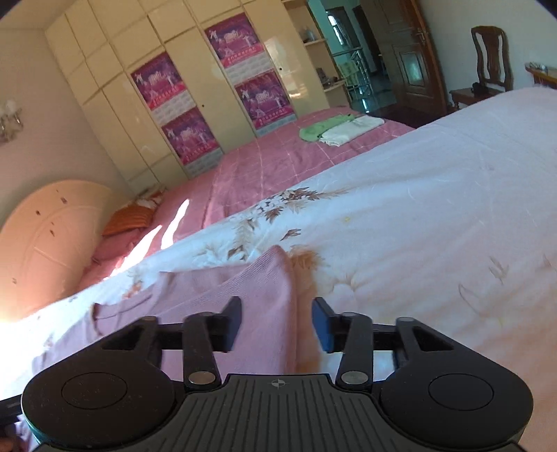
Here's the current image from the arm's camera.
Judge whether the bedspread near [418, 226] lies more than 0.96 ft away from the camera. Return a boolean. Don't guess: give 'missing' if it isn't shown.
False

